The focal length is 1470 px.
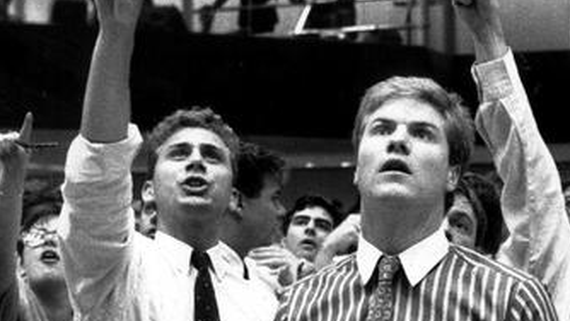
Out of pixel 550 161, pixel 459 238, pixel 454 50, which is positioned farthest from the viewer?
pixel 454 50

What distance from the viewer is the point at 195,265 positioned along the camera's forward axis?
354 centimetres

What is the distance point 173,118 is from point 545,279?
100 centimetres

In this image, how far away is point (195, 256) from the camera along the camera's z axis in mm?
3553

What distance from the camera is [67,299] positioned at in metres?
4.23

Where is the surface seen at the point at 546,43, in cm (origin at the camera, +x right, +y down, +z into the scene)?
(176, -79, 981)

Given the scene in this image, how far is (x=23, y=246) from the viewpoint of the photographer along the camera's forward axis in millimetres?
4305

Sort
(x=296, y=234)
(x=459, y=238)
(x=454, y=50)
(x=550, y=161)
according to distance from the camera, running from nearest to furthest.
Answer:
1. (x=550, y=161)
2. (x=459, y=238)
3. (x=296, y=234)
4. (x=454, y=50)

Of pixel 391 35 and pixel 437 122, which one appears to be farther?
pixel 391 35

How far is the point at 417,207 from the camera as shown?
8.74ft

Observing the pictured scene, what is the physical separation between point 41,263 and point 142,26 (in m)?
6.85

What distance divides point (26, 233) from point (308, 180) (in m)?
7.16

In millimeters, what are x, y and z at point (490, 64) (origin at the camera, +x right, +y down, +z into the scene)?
(477, -224, 3391)

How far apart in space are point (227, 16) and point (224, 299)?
27.4ft

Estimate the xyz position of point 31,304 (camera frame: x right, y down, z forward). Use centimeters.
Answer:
(-64, 36, 373)

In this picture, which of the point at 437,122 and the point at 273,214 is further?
the point at 273,214

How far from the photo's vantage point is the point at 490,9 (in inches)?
131

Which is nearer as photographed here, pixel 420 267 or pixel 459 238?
pixel 420 267

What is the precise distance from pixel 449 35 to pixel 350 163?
1.29 meters

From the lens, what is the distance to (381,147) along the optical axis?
2690mm

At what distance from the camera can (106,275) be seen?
3.25m

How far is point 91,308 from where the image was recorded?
10.8 feet

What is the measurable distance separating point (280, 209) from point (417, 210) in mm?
2637
